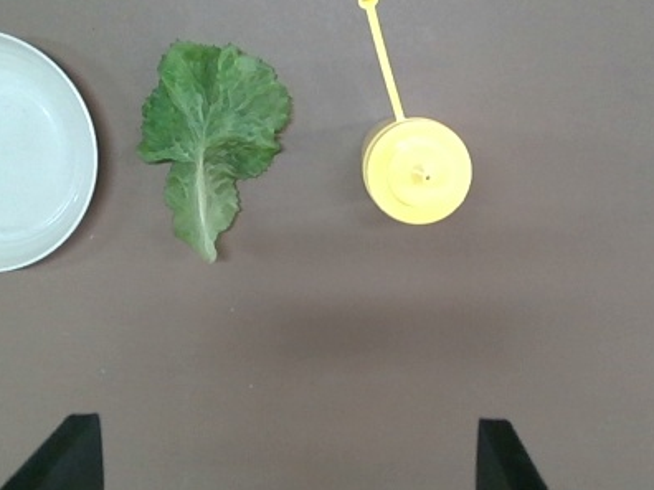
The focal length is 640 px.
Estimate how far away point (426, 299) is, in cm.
54.7
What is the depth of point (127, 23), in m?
0.52
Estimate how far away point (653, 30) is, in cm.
51.7
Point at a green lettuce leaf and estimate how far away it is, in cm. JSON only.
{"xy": [218, 104], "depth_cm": 51.5}
